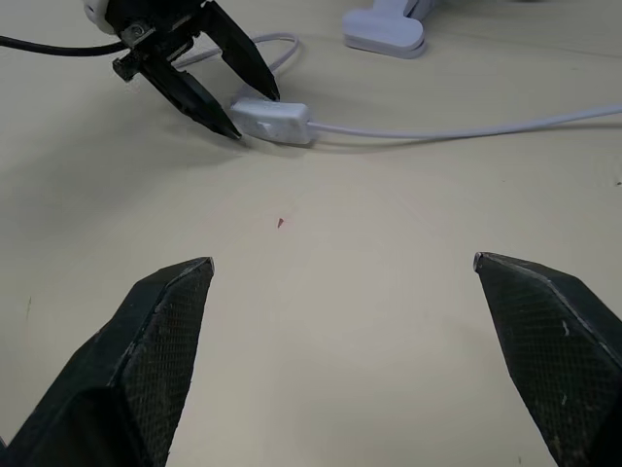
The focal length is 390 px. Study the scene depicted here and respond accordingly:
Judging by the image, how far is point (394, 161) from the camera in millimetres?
251

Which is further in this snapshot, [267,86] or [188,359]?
[267,86]

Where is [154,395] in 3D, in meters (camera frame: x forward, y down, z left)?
(0.066, 0.028, 0.026)

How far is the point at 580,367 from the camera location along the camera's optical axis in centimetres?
6.3

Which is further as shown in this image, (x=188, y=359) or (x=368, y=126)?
(x=368, y=126)

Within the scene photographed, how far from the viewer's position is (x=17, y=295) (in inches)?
9.34

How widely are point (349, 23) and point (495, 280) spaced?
299mm

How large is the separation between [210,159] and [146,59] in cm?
7.6

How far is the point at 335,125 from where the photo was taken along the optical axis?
26.4 centimetres

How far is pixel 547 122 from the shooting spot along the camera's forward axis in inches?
9.70

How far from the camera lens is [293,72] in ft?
1.07

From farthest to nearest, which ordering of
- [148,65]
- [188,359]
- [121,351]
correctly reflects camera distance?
1. [148,65]
2. [188,359]
3. [121,351]

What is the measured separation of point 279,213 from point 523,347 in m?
0.17

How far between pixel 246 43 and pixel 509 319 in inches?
10.01

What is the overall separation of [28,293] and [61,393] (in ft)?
0.75

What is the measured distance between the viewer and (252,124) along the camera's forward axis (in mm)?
273

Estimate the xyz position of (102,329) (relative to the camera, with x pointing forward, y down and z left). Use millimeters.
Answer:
(66, 17, 36)

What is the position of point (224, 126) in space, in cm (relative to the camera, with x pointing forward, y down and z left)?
(26.6, -7.4, 5.6)

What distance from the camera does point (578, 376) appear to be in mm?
64

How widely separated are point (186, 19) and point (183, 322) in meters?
0.24

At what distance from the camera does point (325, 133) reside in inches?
10.93

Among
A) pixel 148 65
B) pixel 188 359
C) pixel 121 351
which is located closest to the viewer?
pixel 121 351
